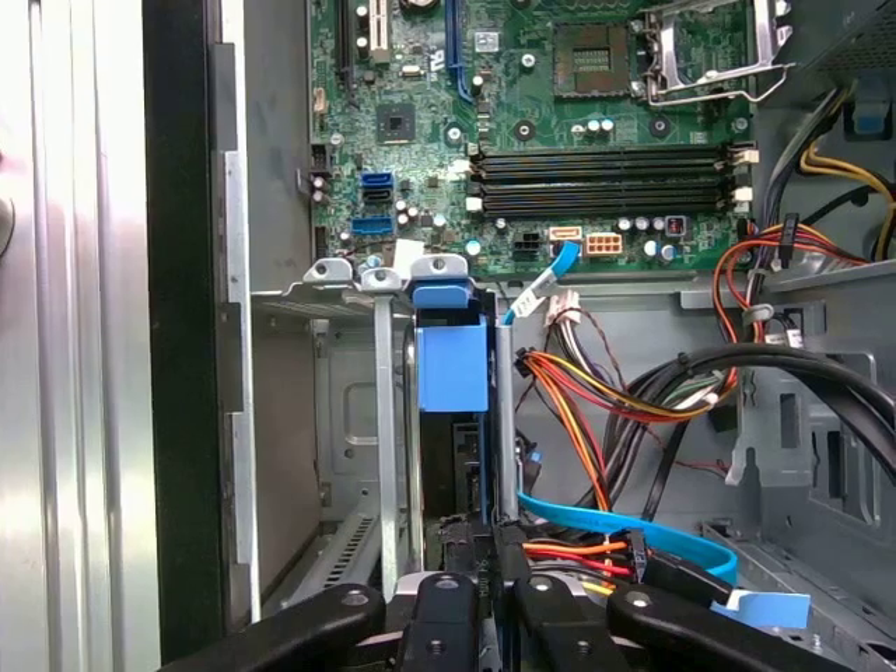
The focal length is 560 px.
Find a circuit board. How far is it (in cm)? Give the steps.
Location: (452, 90)
Opposite edges: (312, 139), (749, 139)
Span in pixels = 749 - 312 = 437 px
Real span ≈ 24.3 cm
Distance = focal length · real span / span in pixels = 560 · 24.3 / 437 = 31.1 cm
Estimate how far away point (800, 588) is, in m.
0.245
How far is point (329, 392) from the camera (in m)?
0.325
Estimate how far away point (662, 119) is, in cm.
30.4
